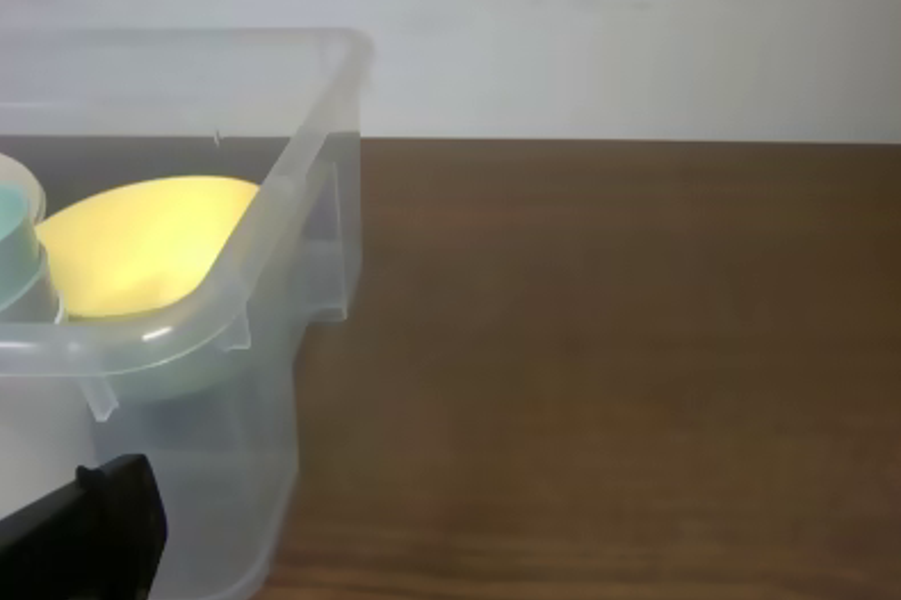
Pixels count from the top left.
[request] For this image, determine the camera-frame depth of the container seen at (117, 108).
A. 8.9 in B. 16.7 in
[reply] B. 16.7 in
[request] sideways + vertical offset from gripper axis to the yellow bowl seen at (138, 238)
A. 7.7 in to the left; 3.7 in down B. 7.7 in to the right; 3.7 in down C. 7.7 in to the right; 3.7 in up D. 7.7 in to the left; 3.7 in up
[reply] A. 7.7 in to the left; 3.7 in down
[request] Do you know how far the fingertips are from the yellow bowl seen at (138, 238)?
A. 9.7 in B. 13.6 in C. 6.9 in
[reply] B. 13.6 in
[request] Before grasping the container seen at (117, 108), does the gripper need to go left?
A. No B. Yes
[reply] B. Yes
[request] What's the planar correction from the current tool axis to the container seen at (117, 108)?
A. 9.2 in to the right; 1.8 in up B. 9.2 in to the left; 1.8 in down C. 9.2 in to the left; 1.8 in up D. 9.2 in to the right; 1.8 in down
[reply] B. 9.2 in to the left; 1.8 in down
